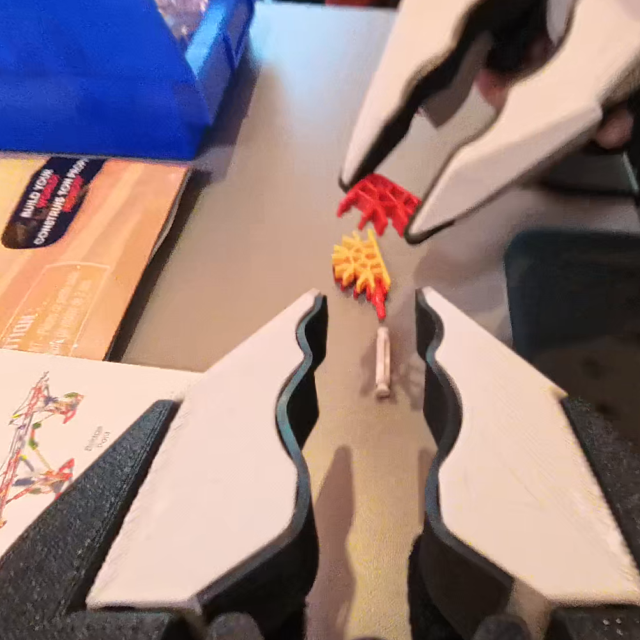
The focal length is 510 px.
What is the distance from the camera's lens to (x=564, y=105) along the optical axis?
144 millimetres

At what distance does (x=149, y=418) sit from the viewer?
9.3 cm

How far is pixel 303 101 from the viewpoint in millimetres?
362

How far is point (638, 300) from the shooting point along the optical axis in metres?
0.219

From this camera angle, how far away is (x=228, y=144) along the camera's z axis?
1.092 ft

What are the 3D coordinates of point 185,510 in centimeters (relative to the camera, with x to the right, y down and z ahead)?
(-1.9, 2.7, 7.5)

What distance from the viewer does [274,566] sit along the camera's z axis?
0.067m

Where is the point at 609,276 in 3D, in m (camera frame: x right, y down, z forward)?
(0.137, -0.020, 0.230)

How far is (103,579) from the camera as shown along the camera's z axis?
0.066 meters

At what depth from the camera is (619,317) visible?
213 millimetres

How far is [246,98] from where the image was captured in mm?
365
